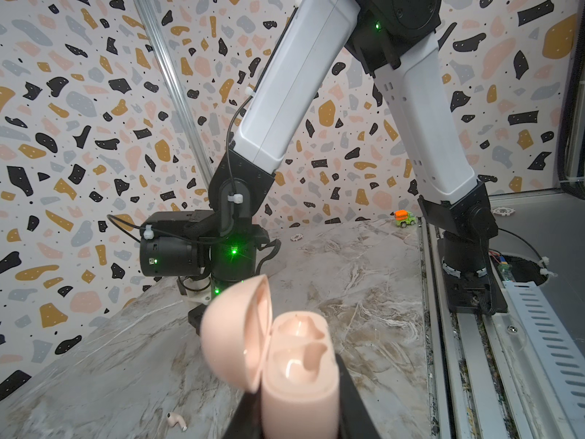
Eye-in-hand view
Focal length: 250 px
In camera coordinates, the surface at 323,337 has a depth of 75 millimeters.
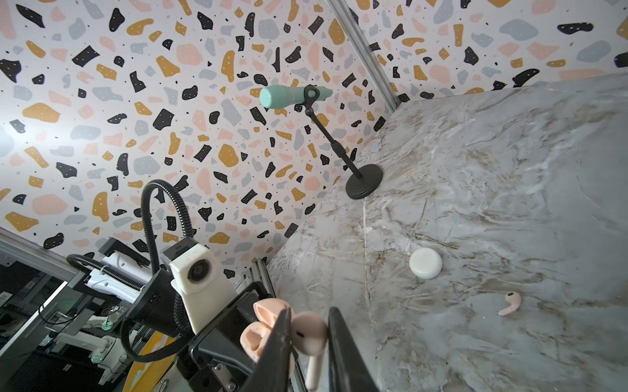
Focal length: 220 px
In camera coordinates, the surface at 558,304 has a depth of 249 millimeters.
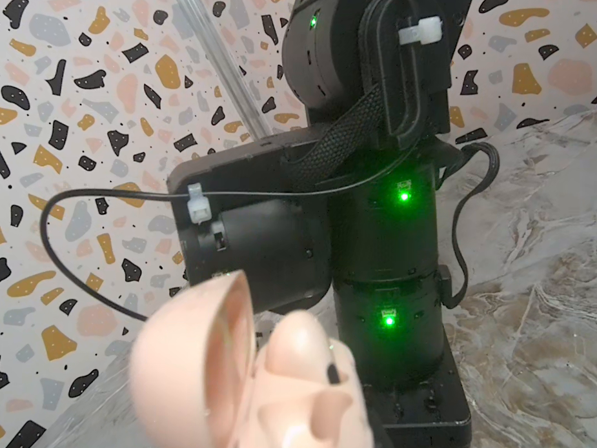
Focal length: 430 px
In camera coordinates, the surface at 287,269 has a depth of 182 millimeters.
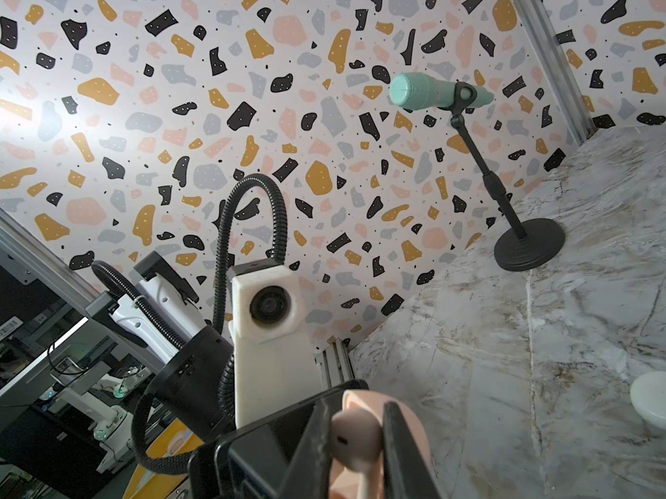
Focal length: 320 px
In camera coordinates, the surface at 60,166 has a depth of 618 millimeters.
